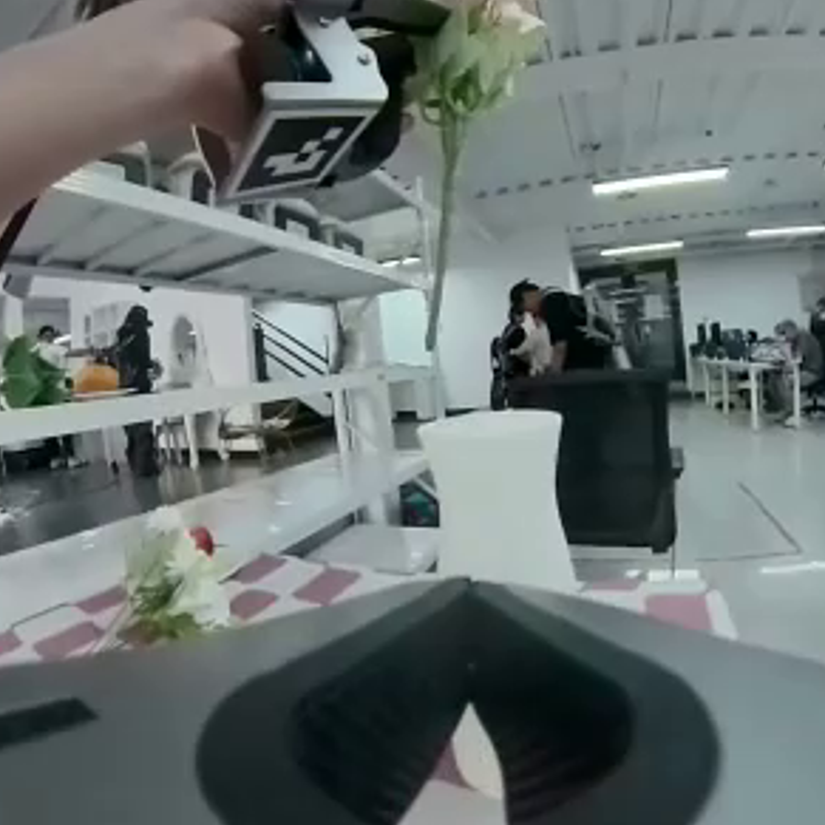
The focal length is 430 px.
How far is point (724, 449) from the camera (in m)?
3.57
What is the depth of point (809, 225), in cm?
437.9
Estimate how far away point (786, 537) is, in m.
1.86
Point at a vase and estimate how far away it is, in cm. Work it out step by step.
Pixel: (503, 497)
Endpoints: (442, 510), (557, 498)
Size in the image = sqrt((557 - 442)^2 + (510 - 498)^2) = 116 px
Actual size: about 6.0 cm
Depth = focal length * actual size / size in the image = 430 * 6.0 / 116 = 22.2 cm
